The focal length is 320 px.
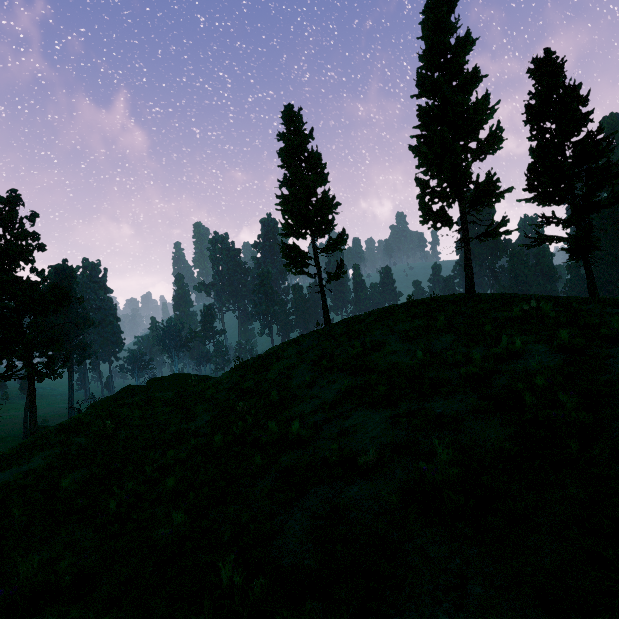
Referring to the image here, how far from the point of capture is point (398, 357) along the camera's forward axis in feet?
36.8

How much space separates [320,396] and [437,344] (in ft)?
14.4

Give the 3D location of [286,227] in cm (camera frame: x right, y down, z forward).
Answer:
(-165, -586, 2299)

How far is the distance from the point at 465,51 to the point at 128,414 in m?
25.5

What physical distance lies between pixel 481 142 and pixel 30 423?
45.8 metres

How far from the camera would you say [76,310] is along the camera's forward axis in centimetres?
7503

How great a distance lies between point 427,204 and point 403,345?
9.64 m

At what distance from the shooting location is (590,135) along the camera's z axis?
1855cm

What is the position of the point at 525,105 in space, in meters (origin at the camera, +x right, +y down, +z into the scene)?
(14.09, -13.27, 20.81)

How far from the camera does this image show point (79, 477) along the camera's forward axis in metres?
10.3

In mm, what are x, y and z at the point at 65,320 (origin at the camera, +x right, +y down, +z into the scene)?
(-54935, 2595, 72166)

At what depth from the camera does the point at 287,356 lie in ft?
59.0

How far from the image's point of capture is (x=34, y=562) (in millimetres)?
4235

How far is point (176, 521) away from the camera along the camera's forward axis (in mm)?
4657

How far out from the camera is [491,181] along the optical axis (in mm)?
14881

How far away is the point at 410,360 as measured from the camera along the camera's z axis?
410 inches

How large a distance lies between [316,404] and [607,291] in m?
101
